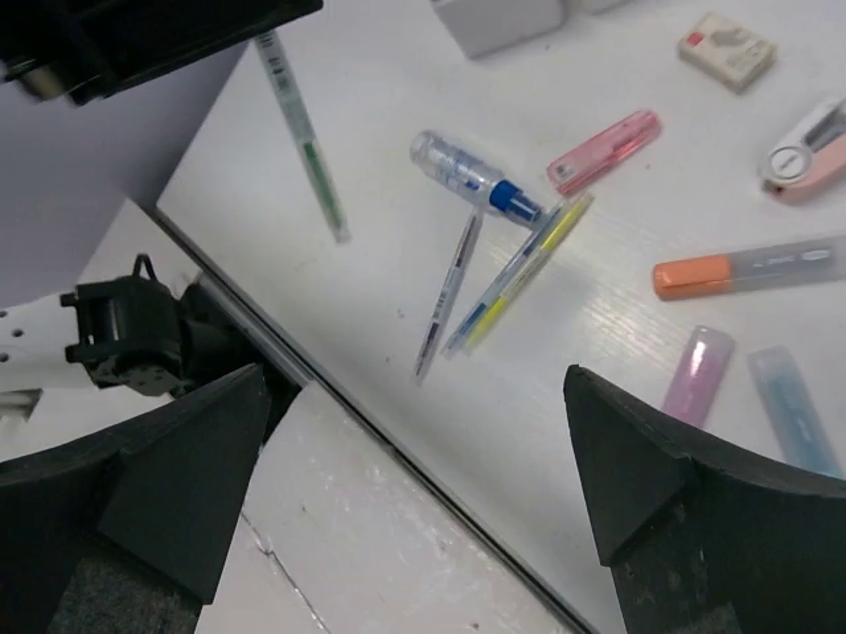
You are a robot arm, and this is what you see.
the orange highlighter at pixel (809, 260) left-right offset: 22.7 cm to the right
range to the thin yellow pen: 39.3 cm
side shift to align with the purple highlighter at pixel (709, 349): 17.7 cm to the right
the orange highlighter at pixel (809, 260) depth: 30.4 cm
